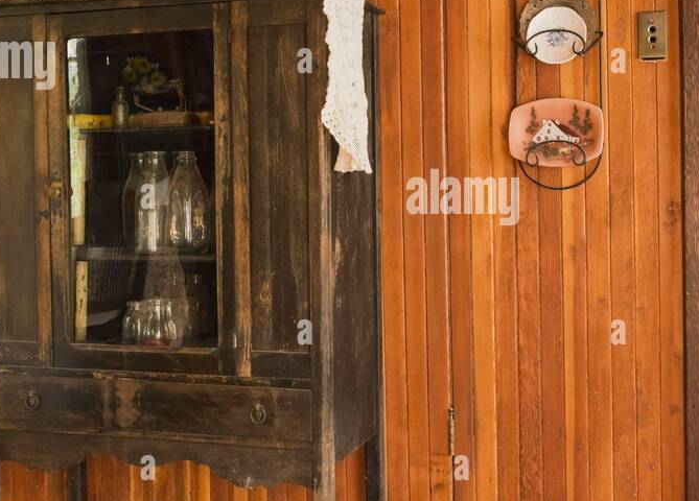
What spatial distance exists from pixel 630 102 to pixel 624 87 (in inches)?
1.9

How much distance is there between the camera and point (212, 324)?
244 centimetres

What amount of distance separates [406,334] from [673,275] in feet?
2.64

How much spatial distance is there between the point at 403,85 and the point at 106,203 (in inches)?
36.2

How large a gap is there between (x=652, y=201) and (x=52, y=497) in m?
2.23

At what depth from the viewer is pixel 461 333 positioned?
260cm

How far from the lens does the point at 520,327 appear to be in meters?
2.55

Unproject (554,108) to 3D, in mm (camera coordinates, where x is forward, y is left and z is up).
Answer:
(2458, -586, 409)

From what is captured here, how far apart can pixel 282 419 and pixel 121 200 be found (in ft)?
2.54

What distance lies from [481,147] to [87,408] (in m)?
1.34

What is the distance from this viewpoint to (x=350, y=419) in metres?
2.46

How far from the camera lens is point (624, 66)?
7.90 feet

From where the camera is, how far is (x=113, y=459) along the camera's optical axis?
10.1 feet

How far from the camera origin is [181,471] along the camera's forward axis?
2.99 meters

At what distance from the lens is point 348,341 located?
245 centimetres

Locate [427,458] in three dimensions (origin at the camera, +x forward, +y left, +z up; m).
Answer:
(2.65, -0.24, -0.63)

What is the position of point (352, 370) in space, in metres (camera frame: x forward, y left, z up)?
(2.48, -0.01, -0.34)

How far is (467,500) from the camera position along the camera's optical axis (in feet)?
8.60
